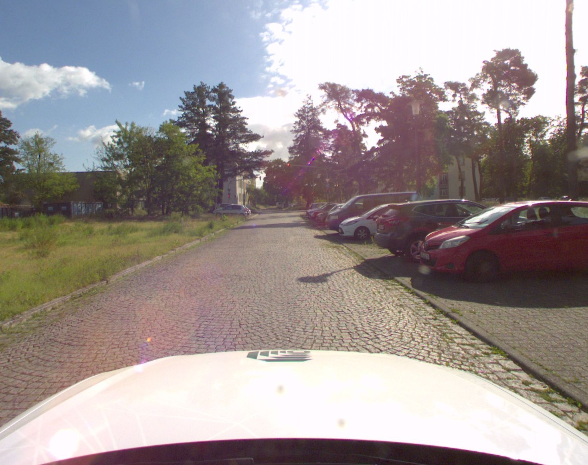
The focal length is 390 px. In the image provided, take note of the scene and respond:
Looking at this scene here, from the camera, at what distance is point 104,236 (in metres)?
17.9

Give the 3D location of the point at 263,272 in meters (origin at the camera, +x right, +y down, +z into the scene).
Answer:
(-0.68, 0.85, 8.53)

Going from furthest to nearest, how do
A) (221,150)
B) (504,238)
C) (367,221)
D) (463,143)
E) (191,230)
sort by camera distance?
(463,143) → (221,150) → (191,230) → (367,221) → (504,238)

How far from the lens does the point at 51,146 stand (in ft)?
210

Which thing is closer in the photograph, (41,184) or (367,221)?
(367,221)

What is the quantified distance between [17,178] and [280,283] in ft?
225

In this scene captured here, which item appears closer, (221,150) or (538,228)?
(538,228)

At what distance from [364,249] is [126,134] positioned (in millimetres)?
33062

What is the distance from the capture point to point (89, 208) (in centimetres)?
3627

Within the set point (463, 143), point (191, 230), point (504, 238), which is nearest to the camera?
point (504, 238)

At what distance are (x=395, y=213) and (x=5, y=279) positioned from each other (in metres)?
9.05

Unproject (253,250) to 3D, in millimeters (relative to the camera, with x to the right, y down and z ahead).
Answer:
(-1328, 567, 12400)

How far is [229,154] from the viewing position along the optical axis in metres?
64.0

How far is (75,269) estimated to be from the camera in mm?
8366

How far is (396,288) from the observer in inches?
286

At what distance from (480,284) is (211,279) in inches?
202

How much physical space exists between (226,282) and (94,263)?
11.5ft

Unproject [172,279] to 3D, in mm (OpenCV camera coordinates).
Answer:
(-2564, 963, 8055)

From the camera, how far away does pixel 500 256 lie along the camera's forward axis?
763 centimetres

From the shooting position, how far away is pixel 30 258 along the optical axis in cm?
1144

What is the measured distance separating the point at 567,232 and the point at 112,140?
3871cm

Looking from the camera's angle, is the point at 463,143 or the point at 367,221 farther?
the point at 463,143

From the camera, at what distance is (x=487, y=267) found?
7680 mm
